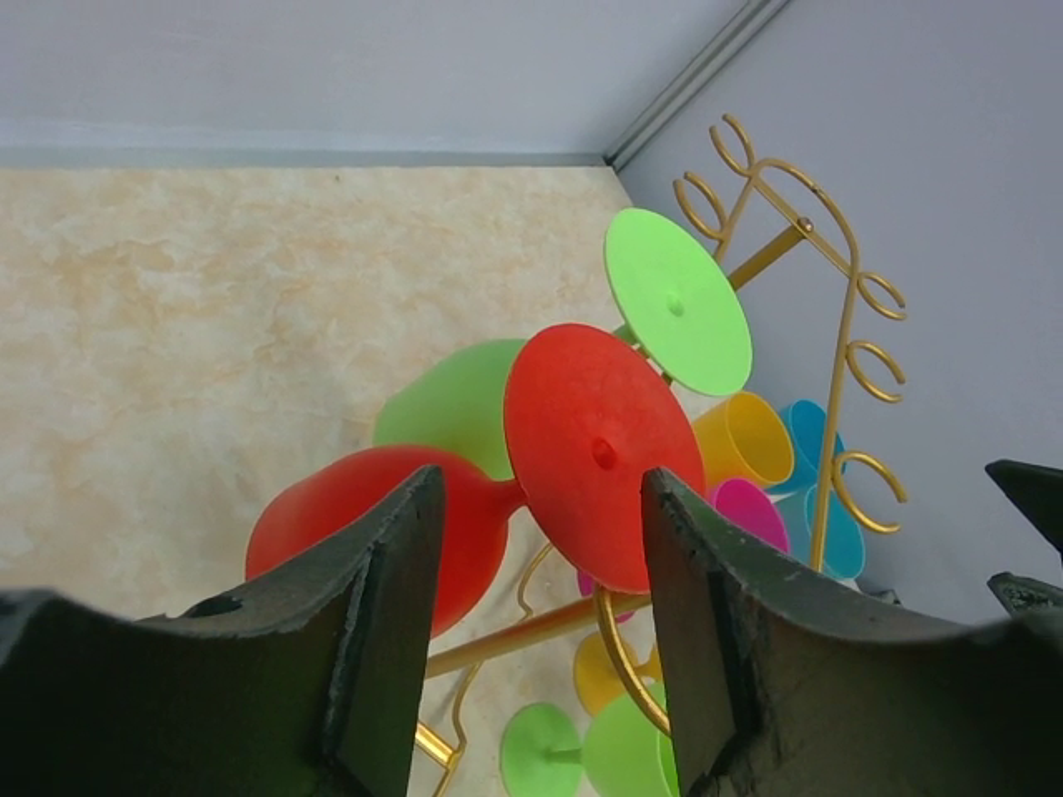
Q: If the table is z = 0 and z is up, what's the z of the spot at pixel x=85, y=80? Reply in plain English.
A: It's 1.6 inches up.
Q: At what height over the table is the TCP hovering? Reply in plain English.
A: The tips are 13.4 inches up.
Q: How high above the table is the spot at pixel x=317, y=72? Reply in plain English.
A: Its height is 2.8 inches.
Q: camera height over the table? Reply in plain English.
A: The camera is at 17.8 inches.
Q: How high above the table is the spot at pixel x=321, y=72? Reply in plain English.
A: It's 2.8 inches up.
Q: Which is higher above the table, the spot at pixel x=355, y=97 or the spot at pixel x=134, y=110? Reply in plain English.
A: The spot at pixel x=355, y=97 is higher.
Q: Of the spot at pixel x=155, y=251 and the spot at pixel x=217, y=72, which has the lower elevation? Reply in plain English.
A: It's the spot at pixel x=155, y=251.
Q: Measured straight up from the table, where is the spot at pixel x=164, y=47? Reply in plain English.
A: Its height is 3.0 inches.
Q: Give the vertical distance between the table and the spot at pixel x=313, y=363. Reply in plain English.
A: It's 0.0 inches up.
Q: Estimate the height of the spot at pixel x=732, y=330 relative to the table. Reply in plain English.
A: Its height is 13.1 inches.
